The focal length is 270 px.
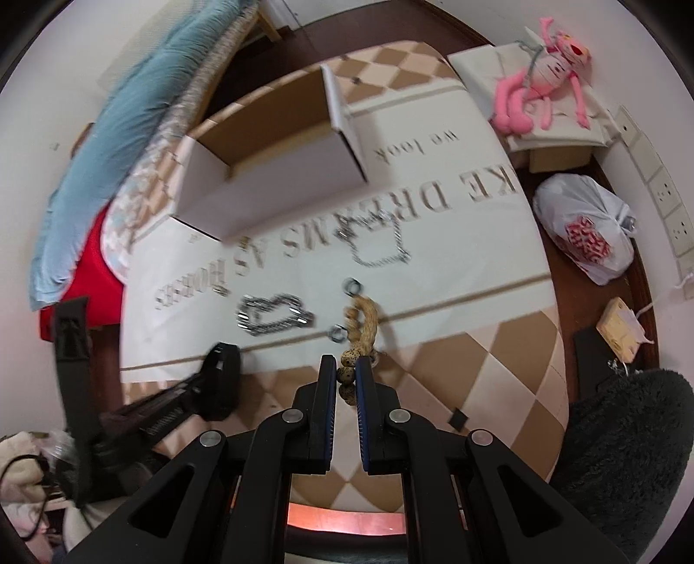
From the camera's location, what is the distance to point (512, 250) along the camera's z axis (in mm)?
172

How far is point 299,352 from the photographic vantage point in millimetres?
215

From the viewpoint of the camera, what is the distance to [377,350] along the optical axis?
19.3 centimetres

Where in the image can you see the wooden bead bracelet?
(360, 326)

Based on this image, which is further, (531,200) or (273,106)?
(531,200)

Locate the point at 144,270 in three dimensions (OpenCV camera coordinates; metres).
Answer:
(-0.321, -0.040, 0.339)

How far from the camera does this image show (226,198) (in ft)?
0.72

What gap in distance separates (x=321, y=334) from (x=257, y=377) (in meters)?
0.07

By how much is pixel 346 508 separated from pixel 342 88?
1.502ft

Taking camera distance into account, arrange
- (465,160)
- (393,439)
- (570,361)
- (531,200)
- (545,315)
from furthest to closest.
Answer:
1. (531,200)
2. (570,361)
3. (465,160)
4. (545,315)
5. (393,439)

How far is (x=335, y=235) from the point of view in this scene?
0.739 ft

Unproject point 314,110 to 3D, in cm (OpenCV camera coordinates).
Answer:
(-3.4, -20.8, 24.8)

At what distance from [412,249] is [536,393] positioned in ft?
0.48

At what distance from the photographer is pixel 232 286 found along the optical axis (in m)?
0.26

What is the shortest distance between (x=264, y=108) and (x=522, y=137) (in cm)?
51.0

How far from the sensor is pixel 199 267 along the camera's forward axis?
0.929 feet

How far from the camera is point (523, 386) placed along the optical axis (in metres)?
0.15

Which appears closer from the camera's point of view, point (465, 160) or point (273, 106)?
point (465, 160)
